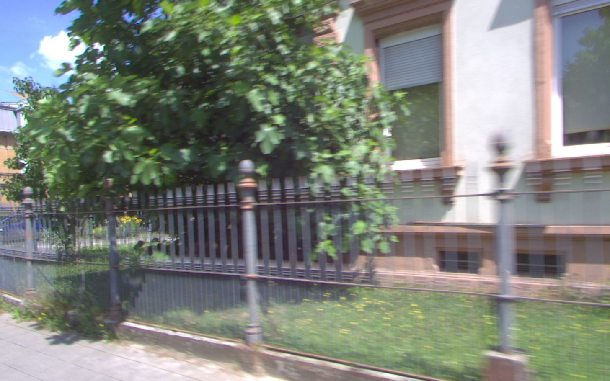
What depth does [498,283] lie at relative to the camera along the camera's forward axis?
5.15 metres

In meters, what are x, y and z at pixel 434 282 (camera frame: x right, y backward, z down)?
(1.86, -5.66, 1.26)

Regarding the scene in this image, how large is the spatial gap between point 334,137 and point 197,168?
5.89 feet

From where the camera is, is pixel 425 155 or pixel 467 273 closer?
pixel 467 273

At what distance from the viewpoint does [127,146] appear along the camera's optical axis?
12.8 ft

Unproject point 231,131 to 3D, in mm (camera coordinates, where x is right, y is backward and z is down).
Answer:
(-787, -4629, -609)

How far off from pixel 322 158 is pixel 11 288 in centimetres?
533

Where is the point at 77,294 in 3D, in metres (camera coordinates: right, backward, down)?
(-3.15, -5.97, 1.42)

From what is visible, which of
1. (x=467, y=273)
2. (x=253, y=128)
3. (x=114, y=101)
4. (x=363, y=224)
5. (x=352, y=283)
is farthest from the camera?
(x=352, y=283)

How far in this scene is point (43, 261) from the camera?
5.72 meters

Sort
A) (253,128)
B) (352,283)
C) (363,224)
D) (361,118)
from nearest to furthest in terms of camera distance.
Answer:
(253,128)
(363,224)
(361,118)
(352,283)

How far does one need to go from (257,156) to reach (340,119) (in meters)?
1.09

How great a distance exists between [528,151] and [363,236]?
2.41m

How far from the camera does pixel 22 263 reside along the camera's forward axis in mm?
6155

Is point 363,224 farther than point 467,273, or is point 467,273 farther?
point 467,273

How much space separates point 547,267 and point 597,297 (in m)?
0.65

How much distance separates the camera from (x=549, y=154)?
193 inches

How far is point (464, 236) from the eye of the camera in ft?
17.9

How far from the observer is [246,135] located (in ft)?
16.4

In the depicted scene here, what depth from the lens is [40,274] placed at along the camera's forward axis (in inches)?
229

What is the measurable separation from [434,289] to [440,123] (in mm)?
2391

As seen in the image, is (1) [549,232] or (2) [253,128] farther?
(1) [549,232]

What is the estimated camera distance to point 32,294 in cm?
559
